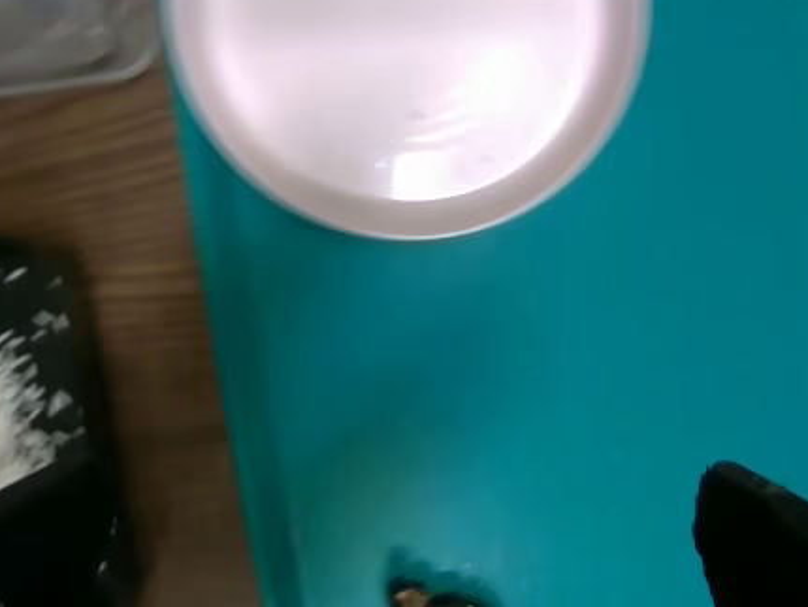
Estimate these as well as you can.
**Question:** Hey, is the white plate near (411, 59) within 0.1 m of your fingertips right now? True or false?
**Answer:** false

